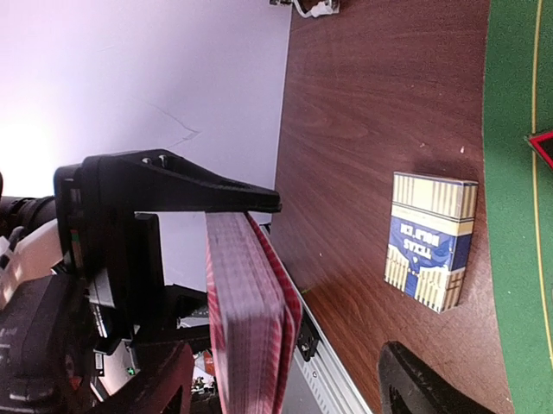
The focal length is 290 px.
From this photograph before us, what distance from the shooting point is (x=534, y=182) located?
0.391 feet

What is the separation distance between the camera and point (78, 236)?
4.23 inches

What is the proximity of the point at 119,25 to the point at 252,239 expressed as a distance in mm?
513

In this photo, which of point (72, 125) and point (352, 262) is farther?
point (72, 125)

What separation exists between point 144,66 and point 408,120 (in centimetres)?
44.6

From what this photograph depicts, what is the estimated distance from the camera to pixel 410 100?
213mm

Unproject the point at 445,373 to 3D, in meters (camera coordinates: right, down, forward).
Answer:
(0.129, 0.133, 0.178)

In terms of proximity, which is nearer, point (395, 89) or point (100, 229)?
point (100, 229)

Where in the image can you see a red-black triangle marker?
(544,147)

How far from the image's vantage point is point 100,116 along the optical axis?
1.477ft

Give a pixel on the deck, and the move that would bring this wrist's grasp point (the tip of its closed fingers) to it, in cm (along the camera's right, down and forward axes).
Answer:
(246, 319), offset (-1.0, -2.8, -2.7)

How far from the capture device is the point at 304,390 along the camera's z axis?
1.438 feet

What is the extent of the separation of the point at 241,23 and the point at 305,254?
416mm

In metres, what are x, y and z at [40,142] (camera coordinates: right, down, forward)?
(-0.462, -0.119, 0.422)

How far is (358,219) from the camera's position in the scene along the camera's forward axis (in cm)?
29.9

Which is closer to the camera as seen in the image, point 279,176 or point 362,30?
point 362,30

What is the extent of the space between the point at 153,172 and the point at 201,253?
1.813 feet

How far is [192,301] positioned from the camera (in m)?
0.17

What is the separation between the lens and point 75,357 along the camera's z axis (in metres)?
0.07
